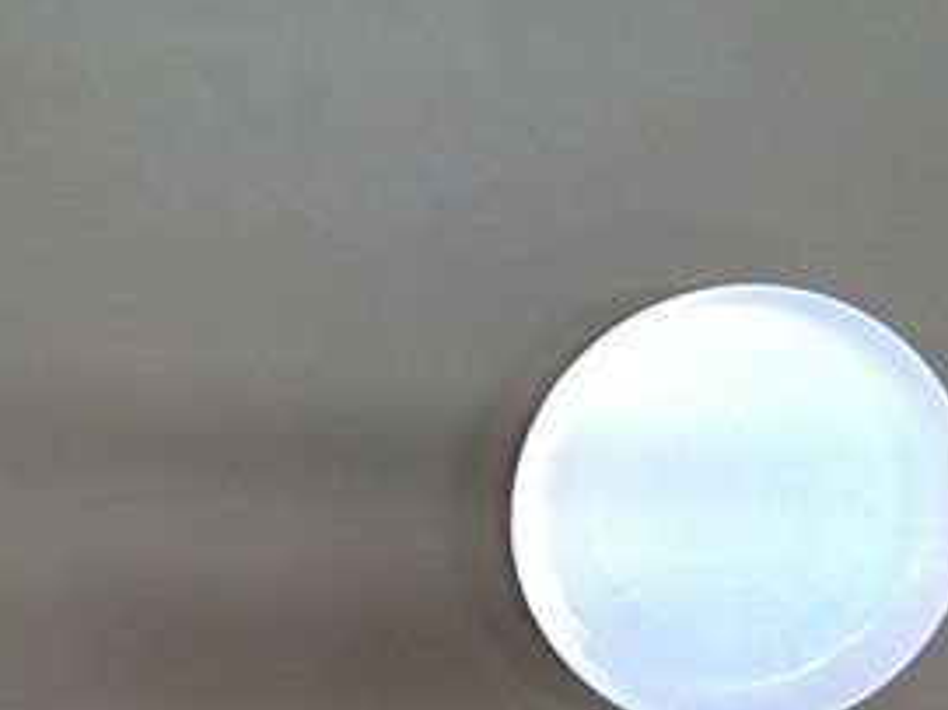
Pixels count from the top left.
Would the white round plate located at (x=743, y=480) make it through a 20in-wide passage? yep
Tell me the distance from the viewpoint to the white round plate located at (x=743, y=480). 21.7in
